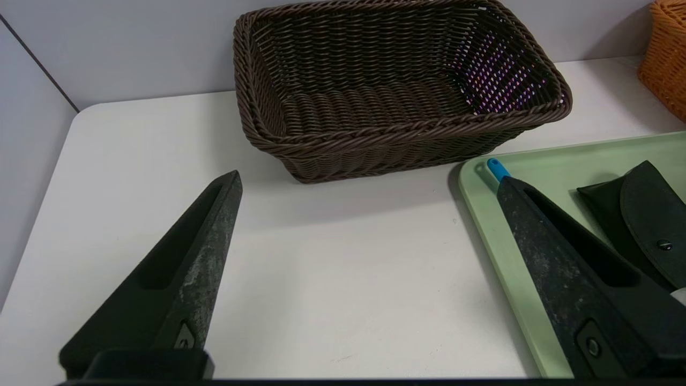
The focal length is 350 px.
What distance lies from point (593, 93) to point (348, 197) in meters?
0.380

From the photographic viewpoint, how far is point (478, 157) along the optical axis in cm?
37.5

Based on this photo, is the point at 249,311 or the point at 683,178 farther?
the point at 683,178

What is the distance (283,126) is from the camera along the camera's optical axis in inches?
15.58

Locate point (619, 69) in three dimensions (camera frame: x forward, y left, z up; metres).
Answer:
(0.497, -0.404, 0.183)

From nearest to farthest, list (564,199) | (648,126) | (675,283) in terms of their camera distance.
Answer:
1. (675,283)
2. (564,199)
3. (648,126)

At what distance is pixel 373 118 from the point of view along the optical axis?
0.412 metres

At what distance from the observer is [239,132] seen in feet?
1.354

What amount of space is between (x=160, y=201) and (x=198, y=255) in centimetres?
31.4

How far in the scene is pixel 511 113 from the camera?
0.295m

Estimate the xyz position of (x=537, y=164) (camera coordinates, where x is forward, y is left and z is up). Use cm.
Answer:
(38.8, -22.1, 3.5)

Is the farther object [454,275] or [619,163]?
[619,163]

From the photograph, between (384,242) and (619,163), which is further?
(619,163)

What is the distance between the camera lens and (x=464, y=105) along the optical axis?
1.390 ft

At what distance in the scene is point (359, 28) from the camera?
0.392 meters

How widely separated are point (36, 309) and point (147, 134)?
0.678ft

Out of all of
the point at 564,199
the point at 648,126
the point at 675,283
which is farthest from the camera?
the point at 648,126

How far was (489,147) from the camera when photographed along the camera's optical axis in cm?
35.7

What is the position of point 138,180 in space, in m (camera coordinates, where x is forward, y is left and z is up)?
(0.369, 0.219, 0.016)

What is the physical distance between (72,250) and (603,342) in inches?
15.75

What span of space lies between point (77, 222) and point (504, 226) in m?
0.425

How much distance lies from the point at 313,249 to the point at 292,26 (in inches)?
9.53

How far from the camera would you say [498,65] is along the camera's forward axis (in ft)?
1.261
